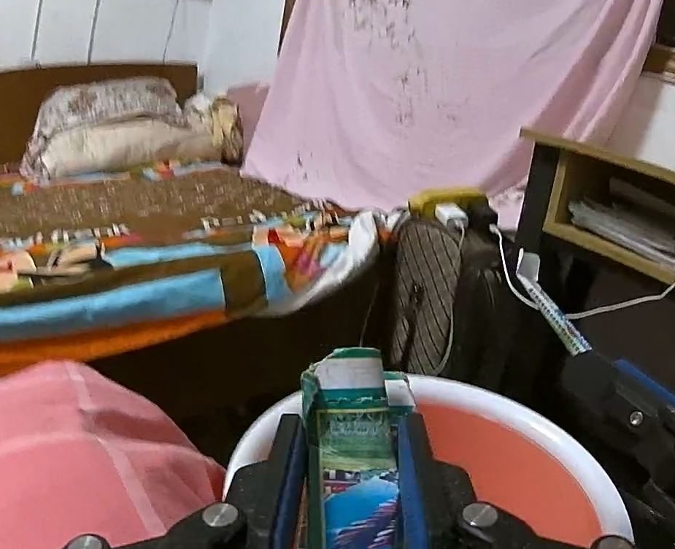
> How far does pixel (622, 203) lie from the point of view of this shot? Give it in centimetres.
63.5 cm
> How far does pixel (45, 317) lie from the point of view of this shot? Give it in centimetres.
51.4 cm
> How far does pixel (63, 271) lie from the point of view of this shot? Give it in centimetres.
62.5 cm
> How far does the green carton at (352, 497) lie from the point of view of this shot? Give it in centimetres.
9.9 cm
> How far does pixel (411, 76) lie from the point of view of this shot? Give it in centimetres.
126.3 cm
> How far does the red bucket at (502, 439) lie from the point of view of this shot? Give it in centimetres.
35.1 cm
